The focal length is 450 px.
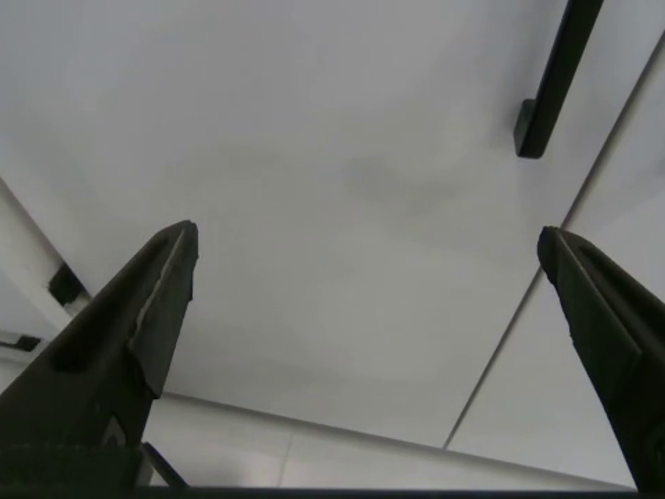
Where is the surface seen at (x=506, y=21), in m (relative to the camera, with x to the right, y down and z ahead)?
(0.068, -0.090, 0.177)

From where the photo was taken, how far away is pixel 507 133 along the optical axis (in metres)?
0.214

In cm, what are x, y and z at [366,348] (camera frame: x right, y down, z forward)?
(3.0, 8.8, 40.5)

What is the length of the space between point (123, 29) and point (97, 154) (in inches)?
4.12

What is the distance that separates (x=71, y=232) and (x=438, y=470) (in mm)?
489

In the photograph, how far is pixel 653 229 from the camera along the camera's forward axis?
0.765ft

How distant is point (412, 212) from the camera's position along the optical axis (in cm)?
26.8

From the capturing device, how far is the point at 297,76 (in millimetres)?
224

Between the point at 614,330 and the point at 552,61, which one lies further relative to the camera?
the point at 552,61

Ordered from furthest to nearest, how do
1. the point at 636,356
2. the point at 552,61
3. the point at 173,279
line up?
1. the point at 552,61
2. the point at 173,279
3. the point at 636,356

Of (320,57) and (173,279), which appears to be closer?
(173,279)

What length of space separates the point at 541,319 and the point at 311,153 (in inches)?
7.68

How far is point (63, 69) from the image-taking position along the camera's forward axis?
0.256 m

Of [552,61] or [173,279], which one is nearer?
[173,279]

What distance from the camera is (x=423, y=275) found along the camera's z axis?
12.12 inches

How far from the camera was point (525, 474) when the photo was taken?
1.804ft

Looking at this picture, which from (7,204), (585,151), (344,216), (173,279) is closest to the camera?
(173,279)

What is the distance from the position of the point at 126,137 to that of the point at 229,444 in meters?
0.472

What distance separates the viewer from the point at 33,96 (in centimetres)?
27.7

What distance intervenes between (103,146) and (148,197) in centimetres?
4.6

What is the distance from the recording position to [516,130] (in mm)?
208

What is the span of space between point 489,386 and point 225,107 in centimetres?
32.1

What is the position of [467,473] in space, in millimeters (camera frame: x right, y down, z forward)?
(166, 277, 557)
